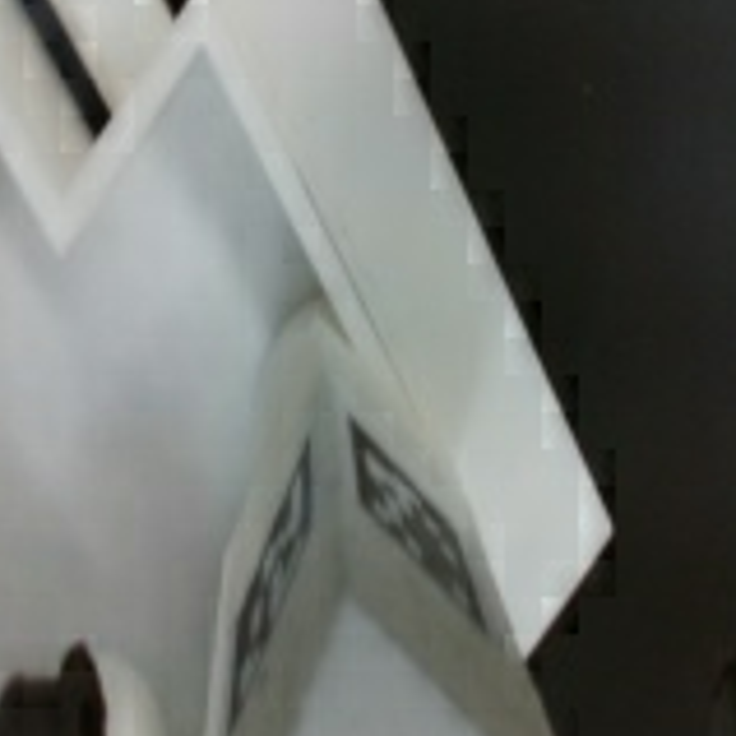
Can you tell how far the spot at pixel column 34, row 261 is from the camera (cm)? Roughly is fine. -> 15 centimetres
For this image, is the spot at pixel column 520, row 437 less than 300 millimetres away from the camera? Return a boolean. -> true
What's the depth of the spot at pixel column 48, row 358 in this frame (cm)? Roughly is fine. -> 15 centimetres
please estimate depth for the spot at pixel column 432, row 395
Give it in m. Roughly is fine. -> 0.13 metres
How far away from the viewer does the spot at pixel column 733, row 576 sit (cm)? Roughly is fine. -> 18 centimetres
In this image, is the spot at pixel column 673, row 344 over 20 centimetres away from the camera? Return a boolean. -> false
